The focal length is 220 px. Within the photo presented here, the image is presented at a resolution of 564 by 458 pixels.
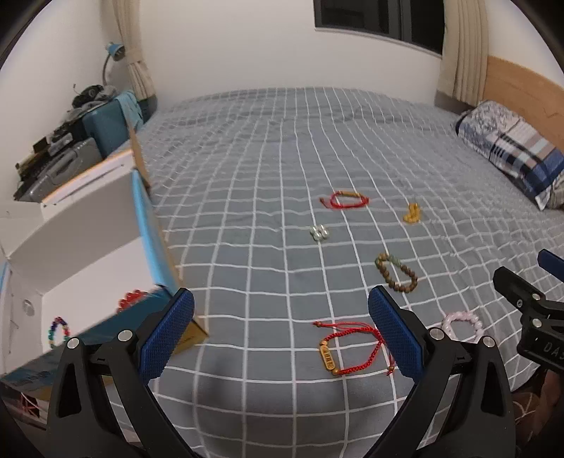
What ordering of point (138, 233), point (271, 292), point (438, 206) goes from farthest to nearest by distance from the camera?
1. point (438, 206)
2. point (138, 233)
3. point (271, 292)

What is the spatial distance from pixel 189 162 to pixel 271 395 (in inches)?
22.89

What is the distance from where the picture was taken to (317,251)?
0.30 metres

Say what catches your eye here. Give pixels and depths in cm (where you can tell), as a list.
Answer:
- red bead bracelet (132, 298)
- open blue box (106, 268): 27.7 cm
- brown bead bracelet (397, 273)
- grey checked bedspread (268, 183): 42.6 cm
- patterned pillow (515, 152)
- blue lamp (115, 51)

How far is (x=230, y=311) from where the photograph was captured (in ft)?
0.78

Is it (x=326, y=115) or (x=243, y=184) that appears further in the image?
(x=326, y=115)

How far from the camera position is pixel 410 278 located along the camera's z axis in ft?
0.84

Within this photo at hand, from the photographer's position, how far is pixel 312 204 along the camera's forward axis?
370 millimetres

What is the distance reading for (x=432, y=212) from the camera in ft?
1.14

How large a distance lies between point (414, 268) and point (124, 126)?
1.30 m

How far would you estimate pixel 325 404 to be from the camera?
154 millimetres

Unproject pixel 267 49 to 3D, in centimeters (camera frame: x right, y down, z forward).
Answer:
(-6.9, -95.8, 84.2)

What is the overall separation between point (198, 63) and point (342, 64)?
0.79m

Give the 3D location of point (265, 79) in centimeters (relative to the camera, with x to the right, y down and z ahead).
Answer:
(-7.9, -82.5, 96.7)

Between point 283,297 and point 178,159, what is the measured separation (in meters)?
0.54

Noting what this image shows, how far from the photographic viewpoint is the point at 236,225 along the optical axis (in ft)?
1.11

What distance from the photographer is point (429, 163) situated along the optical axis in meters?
0.52

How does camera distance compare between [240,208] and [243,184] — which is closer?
[240,208]
